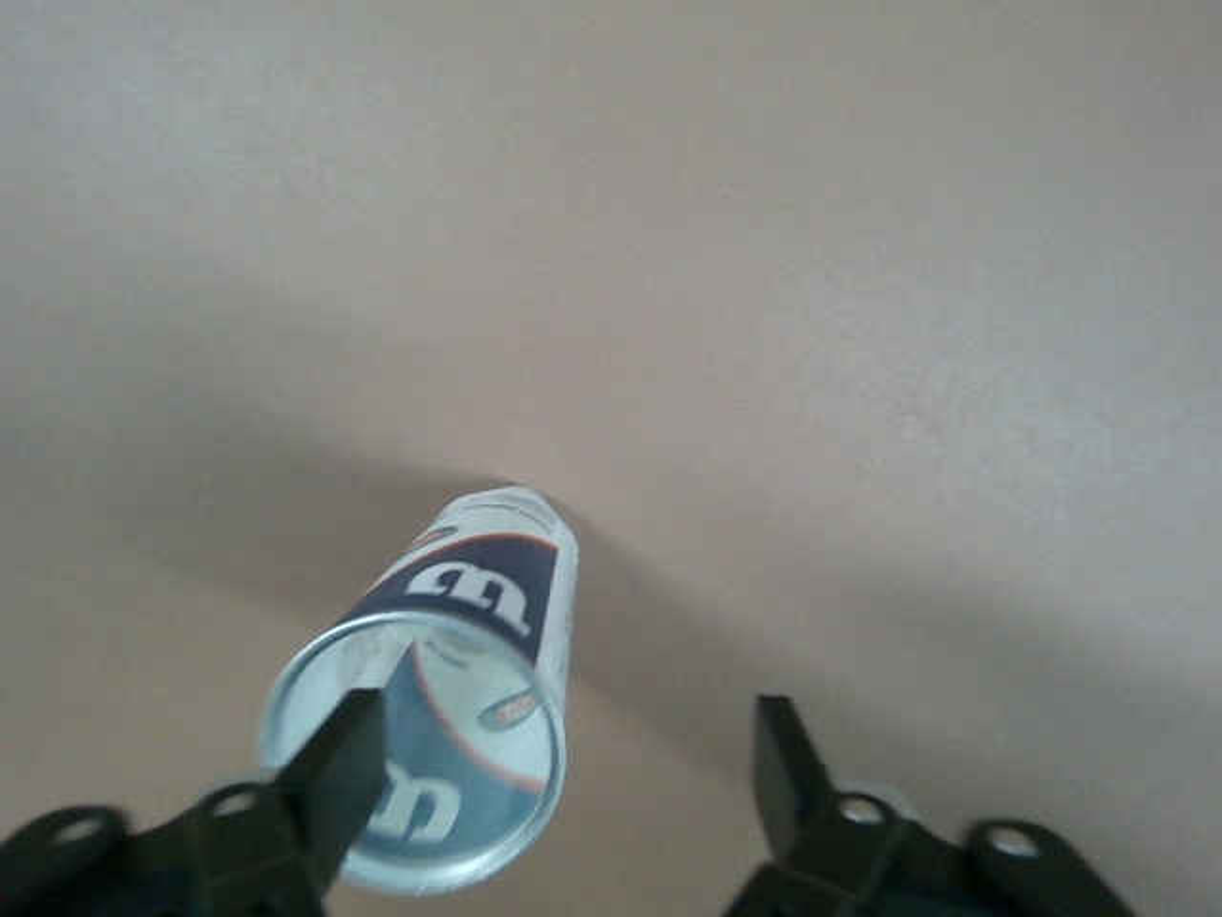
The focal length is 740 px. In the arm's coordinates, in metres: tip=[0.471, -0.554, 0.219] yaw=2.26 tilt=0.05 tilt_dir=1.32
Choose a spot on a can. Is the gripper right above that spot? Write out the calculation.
Can: pixel (461, 631)
Going straight down, the gripper lands at: (573, 707)
Error right in the image ≈ -0.029 m
Error up in the image ≈ 0.016 m
Image right, in the arm's axes = (cos(yaw), sin(yaw)) = (cos(2.26), sin(2.26)) = (-0.636, 0.772)
Image up, in the arm's axes = (-sin(yaw), cos(yaw)) = (-0.772, -0.636)
Move = error right × image right + error up × image up = -0.029 × (-0.636, 0.772) + 0.016 × (-0.772, -0.636) = (0.006, -0.033) m
Goal = tip + move = (0.471, -0.554) + (0.006, -0.033) = (0.477, -0.587) m
Length of the move = √(0.006² + (-0.033)²) = 0.034 m
Lined up (within 0.02 m)? 0.034 ≥ 0.02, so no
